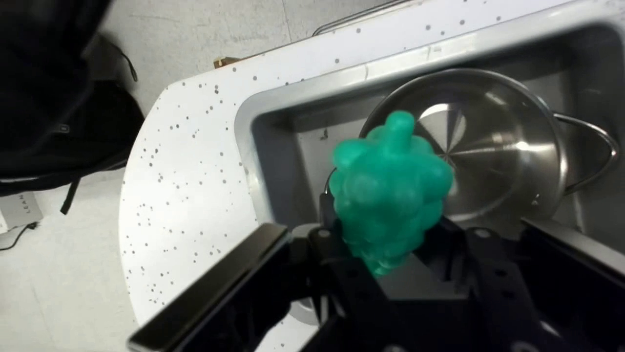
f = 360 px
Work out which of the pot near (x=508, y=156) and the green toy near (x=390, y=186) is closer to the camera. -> green toy
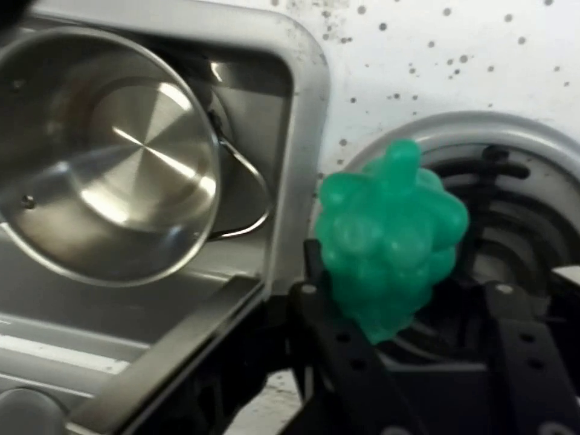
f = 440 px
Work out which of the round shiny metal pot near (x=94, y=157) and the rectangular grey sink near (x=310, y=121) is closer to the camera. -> rectangular grey sink
